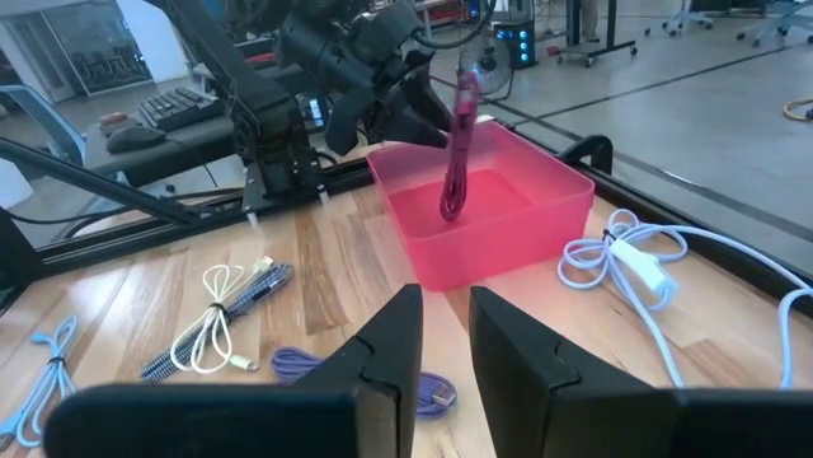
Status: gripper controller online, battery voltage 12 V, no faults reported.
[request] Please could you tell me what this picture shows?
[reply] It shows a robotic workstation where a black arm dangles a cable above a pink container, with more coiled cables spread across a wooden table.
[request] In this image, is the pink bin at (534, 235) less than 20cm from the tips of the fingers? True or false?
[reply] False.
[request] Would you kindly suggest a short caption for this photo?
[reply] A robot arm holds a bundled cable over a pink bin.
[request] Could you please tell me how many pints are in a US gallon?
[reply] There are 8 US pints in a US gallon.
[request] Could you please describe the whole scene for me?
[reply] A black robot arm is holding a bundled dark pink cable over an open pink bin on a wooden tabletop. Several other bundled cables in blue, white, purple and pale lavender lie around the table, and the dark jaws of a gripper are in the foreground. Behind the table is a workspace with a grey floor, a keyboard and mouse, a fan and a computer with blue lights.
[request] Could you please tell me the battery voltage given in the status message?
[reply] The battery voltage is 12 V.
